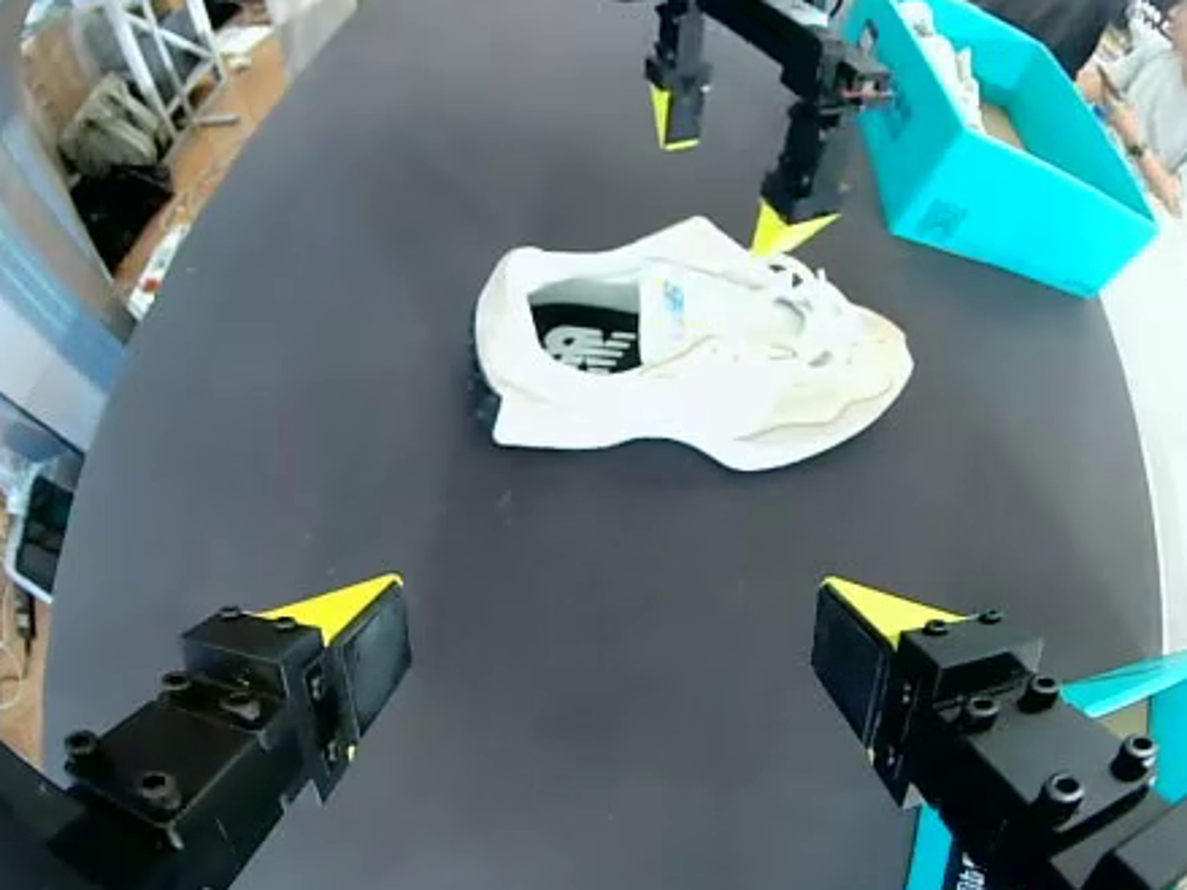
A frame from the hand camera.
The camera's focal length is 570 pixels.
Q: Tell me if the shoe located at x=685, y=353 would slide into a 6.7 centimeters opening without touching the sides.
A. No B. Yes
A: A
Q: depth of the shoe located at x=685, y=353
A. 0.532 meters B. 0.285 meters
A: B
